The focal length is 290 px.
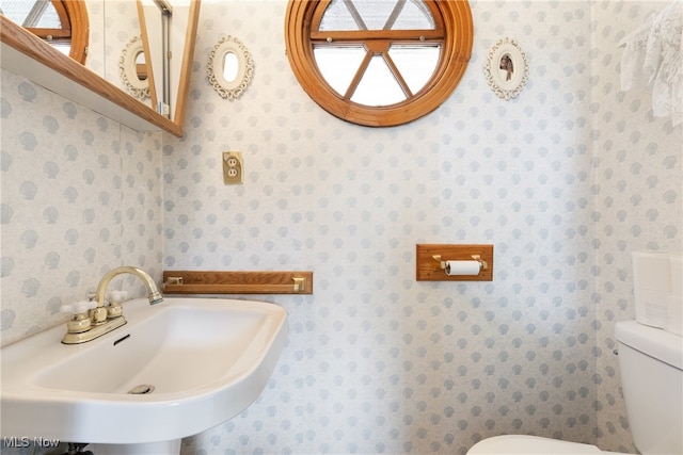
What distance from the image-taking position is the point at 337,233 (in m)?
1.17

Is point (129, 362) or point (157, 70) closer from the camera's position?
point (129, 362)

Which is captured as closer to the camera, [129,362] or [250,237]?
[129,362]

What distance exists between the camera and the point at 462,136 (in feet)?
3.84

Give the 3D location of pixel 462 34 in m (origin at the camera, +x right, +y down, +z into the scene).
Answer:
(0.47, -0.75, 1.14)

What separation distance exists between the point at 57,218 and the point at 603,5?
1.97 meters

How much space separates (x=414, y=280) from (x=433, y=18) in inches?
42.5

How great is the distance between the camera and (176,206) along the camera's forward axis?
3.84ft

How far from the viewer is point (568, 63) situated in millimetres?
1172

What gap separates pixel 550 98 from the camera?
1.17 meters

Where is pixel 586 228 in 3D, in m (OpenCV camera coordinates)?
(0.98, 0.00, 1.18)

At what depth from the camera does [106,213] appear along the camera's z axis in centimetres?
92

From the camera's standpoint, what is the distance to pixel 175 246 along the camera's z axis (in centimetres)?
117

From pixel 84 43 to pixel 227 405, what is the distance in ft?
3.04

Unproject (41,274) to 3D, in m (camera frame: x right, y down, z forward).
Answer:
(-0.73, 0.11, 0.72)

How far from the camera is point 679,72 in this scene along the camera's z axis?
79 cm

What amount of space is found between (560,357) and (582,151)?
83 cm

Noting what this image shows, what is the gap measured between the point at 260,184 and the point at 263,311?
488 mm

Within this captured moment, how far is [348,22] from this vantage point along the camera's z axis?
1.22 m

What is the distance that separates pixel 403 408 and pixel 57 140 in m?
1.44

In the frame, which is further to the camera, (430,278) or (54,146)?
(430,278)
